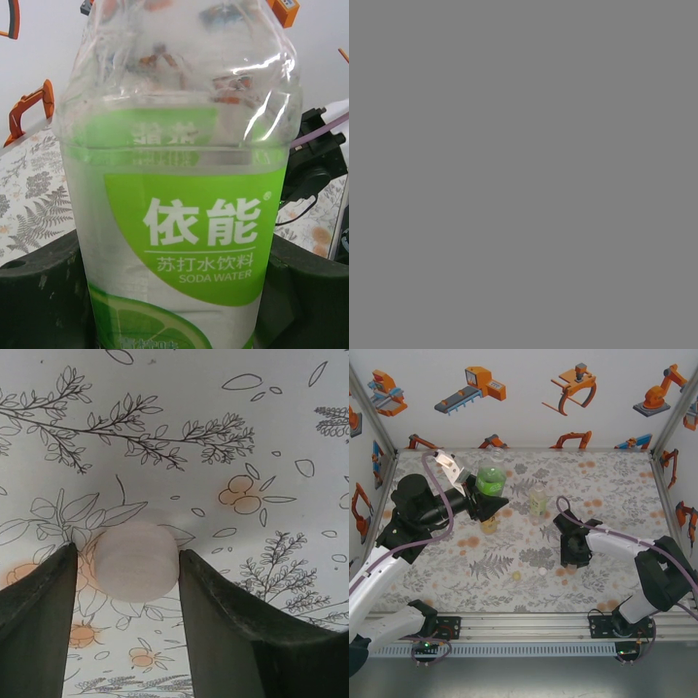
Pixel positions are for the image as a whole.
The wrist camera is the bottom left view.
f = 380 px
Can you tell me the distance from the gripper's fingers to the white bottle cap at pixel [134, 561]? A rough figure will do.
Approximately 0.01 m.
